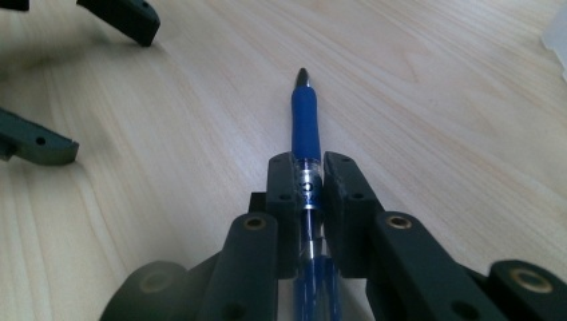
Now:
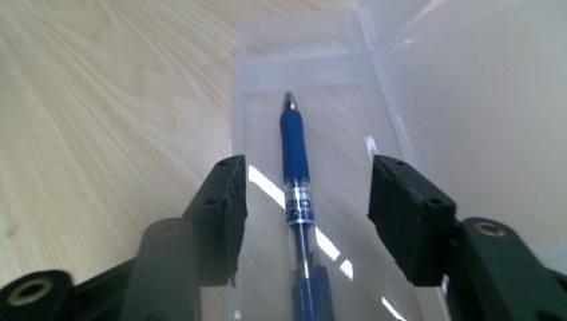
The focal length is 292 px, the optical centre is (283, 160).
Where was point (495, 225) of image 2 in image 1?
on the gripper
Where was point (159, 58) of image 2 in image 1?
[420, 40]
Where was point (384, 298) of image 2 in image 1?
out of view
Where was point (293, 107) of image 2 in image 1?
out of view
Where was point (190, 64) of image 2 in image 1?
[468, 52]
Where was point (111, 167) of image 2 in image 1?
[429, 176]
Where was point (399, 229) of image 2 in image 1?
on the gripper
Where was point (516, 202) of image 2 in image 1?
out of view
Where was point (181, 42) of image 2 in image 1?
[438, 23]
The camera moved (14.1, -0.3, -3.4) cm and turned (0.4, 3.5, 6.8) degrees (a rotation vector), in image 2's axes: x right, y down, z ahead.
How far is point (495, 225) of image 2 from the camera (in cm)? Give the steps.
Same point in image 1: it moves with the camera, so can't triangulate
Depth ≈ 6.7 cm
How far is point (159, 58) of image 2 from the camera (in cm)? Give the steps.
Same point in image 1: (420, 40)
Lens distortion: small
With the camera's turn undone = (420, 40) rotated by (-0.4, -3.5, -6.8) degrees = (384, 31)
Shift in x = 384 − 159 = 225 px
Pixels from centre = 384 − 283 = 101 px
Depth = (focal length × move right − pixels from centre × move ahead) ÷ shift = (292 × 14.1 − 101 × (-3.4)) ÷ 225 = (4117.2 − (-343.4)) ÷ 225 = 4460.6 ÷ 225 = 19.8 cm
